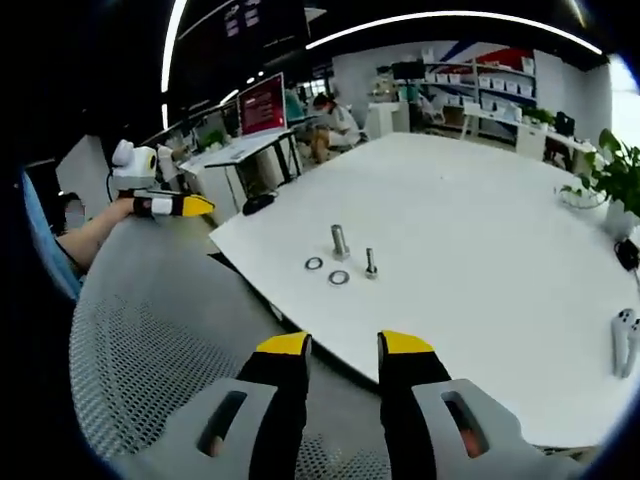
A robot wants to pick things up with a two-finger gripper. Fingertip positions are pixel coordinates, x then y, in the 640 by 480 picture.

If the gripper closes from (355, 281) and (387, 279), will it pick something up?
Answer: No

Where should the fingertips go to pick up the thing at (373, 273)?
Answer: [[361, 266], [382, 268]]

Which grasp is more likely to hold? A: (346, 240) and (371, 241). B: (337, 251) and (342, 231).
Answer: B

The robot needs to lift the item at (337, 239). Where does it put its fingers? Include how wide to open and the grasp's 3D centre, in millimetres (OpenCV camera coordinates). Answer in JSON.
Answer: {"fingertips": [[326, 249], [350, 233]], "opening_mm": 58, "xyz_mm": [6, 1, 386]}

